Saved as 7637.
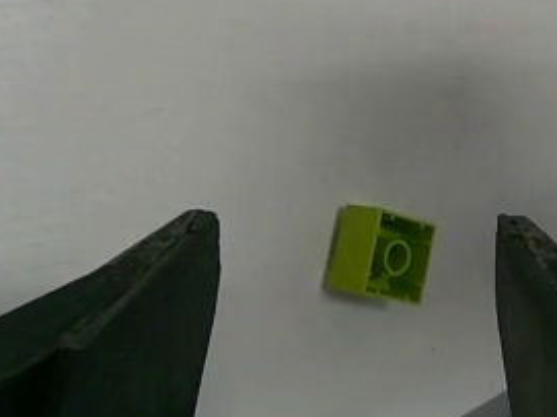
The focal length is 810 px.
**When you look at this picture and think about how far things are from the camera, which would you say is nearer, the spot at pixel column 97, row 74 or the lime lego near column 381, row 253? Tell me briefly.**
The spot at pixel column 97, row 74 is in front.

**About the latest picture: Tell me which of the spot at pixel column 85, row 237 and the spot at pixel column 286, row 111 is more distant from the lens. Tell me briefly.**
I think the spot at pixel column 286, row 111.

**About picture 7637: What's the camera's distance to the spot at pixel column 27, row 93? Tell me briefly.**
It's roughly 0.235 meters from the lens.

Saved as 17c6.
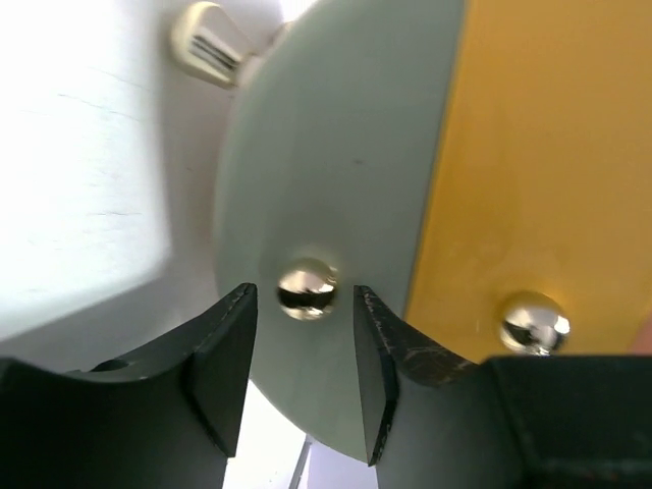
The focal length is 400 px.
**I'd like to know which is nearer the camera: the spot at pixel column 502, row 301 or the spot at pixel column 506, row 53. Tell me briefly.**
The spot at pixel column 506, row 53 sits closer.

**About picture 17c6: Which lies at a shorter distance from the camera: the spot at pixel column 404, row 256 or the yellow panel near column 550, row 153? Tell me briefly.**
The yellow panel near column 550, row 153 sits closer.

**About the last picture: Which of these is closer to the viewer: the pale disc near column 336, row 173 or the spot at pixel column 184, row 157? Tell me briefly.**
Pretty sure it's the pale disc near column 336, row 173.

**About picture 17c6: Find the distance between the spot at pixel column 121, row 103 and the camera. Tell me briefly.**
Estimated at 0.123 meters.

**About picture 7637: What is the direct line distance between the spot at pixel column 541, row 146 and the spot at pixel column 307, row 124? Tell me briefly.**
That's roughly 0.147 meters.

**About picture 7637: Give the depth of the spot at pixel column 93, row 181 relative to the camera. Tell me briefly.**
Looks like 0.249 meters.

